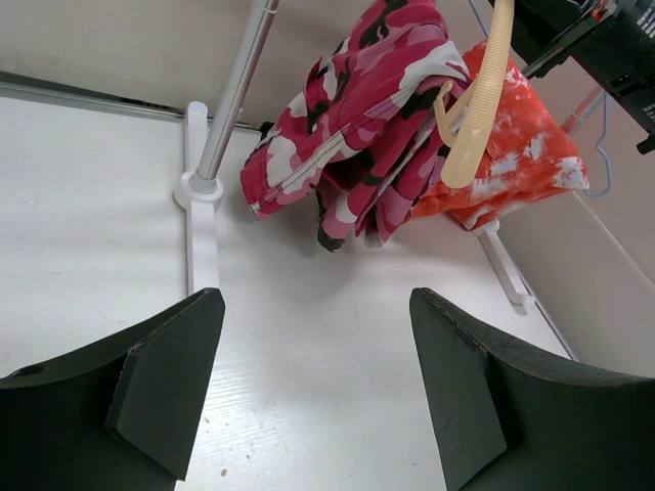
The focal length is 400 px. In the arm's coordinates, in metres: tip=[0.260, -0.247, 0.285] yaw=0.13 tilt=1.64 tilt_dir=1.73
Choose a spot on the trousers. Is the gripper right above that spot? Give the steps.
Trousers: at (358, 114)
Spot straight below the gripper: (193, 479)
Error right in the image ~ 0.053 m
Error up in the image ~ 0.253 m
Image right, in the arm's axes = (cos(yaw), sin(yaw)) = (cos(0.13), sin(0.13)) = (0.992, 0.130)
Image up, in the arm's axes = (-sin(yaw), cos(yaw)) = (-0.130, 0.992)
Move = error right * image right + error up * image up = 0.053 * (0.992, 0.130) + 0.253 * (-0.130, 0.992) = (0.020, 0.258) m
Target = tip + move = (0.260, -0.247) + (0.020, 0.258) = (0.280, 0.011) m
Distance to move = sqrt(0.020**2 + 0.258**2) = 0.259 m
Lined up (within 0.02 m)? 0.259 >= 0.02, so no
